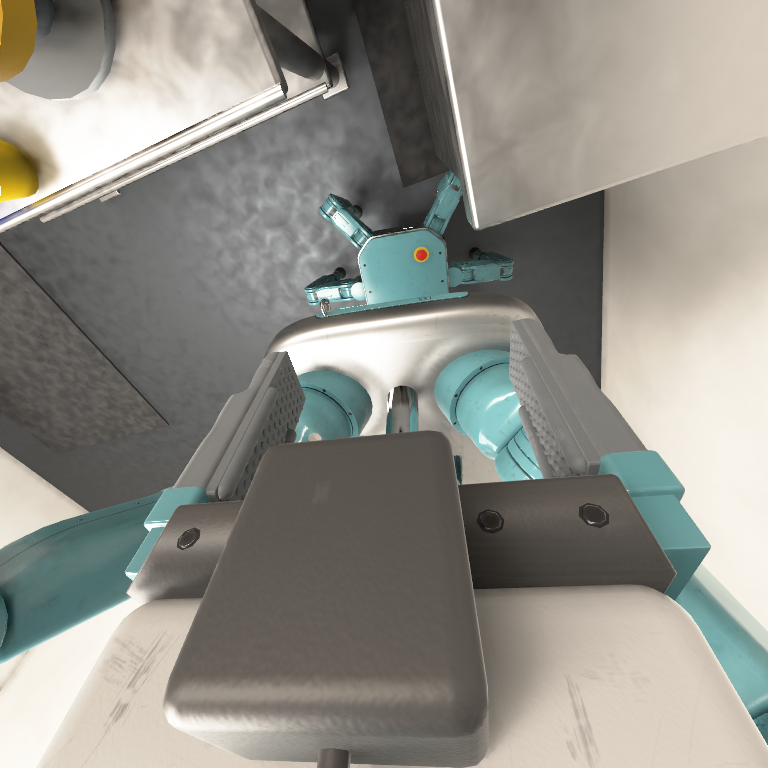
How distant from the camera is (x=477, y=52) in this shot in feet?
1.20

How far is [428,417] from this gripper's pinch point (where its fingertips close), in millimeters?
486

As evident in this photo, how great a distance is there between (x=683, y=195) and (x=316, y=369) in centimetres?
97.5

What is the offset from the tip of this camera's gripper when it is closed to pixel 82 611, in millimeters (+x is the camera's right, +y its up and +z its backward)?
(-249, -192, -127)

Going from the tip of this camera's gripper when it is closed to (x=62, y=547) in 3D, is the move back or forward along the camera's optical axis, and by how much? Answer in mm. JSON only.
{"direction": "forward", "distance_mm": 122}

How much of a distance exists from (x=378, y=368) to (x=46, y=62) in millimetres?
537

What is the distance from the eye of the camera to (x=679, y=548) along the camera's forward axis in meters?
0.07

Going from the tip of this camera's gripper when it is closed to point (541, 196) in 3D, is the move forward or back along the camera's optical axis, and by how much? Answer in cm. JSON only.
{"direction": "forward", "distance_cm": 28.5}

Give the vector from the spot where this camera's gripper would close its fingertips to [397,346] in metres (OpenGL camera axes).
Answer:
(0.014, 0.049, -0.394)

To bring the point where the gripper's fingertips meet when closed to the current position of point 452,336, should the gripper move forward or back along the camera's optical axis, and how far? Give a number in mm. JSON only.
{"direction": "forward", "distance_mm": 380}

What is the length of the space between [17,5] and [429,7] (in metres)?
0.38

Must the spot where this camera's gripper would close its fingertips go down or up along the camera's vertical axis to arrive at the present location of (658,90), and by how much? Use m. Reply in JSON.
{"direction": "up", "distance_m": 0.304}

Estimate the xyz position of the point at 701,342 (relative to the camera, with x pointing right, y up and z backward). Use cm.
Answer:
(82.2, 10.7, -91.7)

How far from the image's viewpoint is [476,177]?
43.3 cm

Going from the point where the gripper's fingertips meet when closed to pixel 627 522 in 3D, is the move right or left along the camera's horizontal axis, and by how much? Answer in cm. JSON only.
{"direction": "right", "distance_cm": 3.5}

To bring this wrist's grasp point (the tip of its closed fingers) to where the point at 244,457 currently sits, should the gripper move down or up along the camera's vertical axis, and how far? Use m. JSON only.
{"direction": "down", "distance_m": 0.032}

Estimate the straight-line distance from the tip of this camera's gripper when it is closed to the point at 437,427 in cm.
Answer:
50.5

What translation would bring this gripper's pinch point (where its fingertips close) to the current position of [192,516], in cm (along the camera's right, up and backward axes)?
(-4.9, -3.9, 8.0)

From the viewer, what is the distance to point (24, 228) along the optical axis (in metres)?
1.38

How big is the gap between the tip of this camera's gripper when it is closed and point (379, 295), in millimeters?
1078
